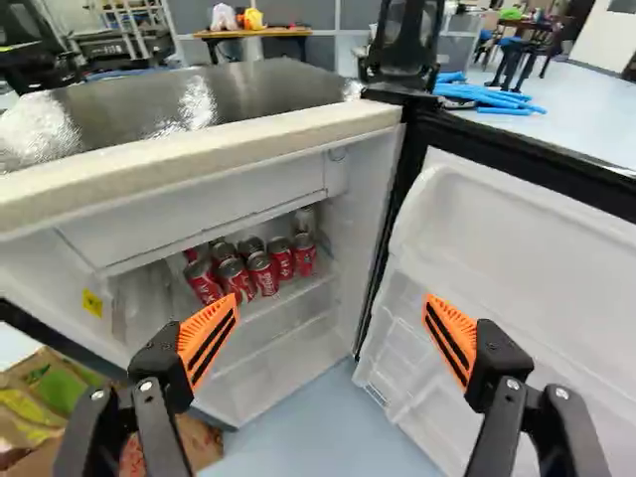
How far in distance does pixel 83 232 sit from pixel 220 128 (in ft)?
0.629

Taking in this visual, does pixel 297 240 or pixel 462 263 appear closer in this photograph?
pixel 462 263

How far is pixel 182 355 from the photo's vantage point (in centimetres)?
11.8

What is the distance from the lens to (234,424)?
63.2 centimetres

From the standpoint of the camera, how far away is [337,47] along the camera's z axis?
2497 mm

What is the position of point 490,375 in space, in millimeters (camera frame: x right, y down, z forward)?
(76, 60, 110)

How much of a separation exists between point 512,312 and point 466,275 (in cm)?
6.1

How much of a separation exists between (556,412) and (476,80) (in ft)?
14.726

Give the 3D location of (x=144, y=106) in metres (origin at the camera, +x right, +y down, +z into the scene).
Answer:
(-0.199, -0.153, 0.253)

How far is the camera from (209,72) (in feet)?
1.204

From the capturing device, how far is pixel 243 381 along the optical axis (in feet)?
2.465

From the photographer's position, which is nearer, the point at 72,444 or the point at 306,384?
the point at 72,444

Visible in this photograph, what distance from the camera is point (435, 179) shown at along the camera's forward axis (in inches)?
10.86

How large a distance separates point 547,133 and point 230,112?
3.094 m

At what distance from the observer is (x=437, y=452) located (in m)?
0.623

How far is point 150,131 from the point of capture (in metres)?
0.206

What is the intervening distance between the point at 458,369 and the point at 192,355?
14.5 cm

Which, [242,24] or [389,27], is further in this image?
[242,24]

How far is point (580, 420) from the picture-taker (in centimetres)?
8.7

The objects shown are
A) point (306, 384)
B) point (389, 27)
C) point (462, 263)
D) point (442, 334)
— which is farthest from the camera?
point (389, 27)

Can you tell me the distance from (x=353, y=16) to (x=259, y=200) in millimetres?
3019

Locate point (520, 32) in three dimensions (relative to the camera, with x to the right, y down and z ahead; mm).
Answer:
(3191, -3596, 3798)

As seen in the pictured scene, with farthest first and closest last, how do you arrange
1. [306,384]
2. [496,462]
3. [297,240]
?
[306,384]
[297,240]
[496,462]
